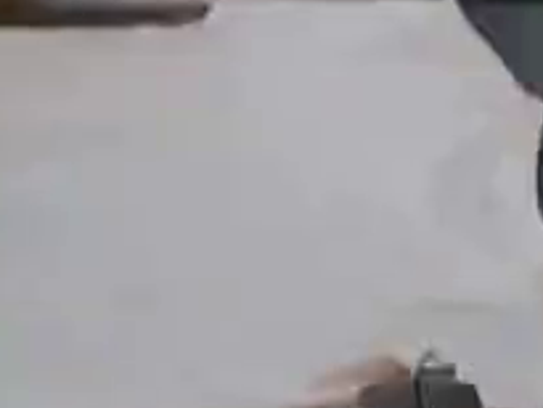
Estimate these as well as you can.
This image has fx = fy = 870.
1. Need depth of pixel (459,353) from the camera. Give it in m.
0.356
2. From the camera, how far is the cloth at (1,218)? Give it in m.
0.480
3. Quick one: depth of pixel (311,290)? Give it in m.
0.402
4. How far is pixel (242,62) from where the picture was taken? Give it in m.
0.642
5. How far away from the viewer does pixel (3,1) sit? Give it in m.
1.320
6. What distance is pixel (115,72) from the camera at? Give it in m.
0.640
